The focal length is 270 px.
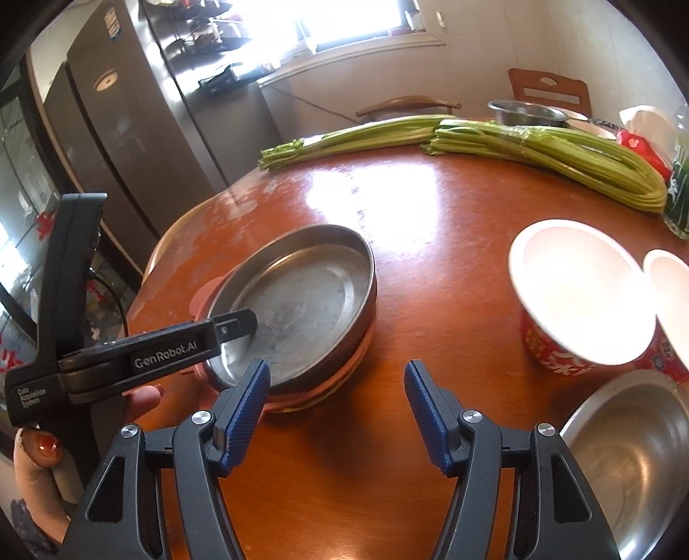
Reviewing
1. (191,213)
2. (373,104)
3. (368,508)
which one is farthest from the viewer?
(373,104)

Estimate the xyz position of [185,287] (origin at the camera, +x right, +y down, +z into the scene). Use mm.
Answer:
(-204, -9, 308)

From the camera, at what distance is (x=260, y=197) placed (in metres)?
0.430

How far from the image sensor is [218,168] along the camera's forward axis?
0.797 metres

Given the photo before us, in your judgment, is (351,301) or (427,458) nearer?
(427,458)

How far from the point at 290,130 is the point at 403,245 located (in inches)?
50.59

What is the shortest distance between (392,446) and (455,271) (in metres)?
0.142

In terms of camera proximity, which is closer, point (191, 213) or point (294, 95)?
point (191, 213)

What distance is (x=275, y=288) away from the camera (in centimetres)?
20.5

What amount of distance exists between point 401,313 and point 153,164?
1.021 m

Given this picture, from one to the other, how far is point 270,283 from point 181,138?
792mm

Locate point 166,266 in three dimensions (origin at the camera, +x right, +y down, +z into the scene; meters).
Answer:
(-0.289, -0.046, 0.374)

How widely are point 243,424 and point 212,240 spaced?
366 millimetres

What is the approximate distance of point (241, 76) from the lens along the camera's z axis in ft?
2.129

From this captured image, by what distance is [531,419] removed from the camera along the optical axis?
11.1cm

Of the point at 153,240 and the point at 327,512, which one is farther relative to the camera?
the point at 153,240

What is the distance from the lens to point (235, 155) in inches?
34.46

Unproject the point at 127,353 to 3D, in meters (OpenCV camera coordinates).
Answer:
(-0.087, 0.024, 0.081)

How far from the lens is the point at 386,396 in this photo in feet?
0.502

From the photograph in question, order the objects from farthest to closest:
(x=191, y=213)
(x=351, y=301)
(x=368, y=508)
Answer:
(x=191, y=213) > (x=351, y=301) > (x=368, y=508)

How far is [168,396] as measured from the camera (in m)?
0.197

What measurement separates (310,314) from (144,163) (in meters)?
1.031

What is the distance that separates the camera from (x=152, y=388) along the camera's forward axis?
5.13 inches
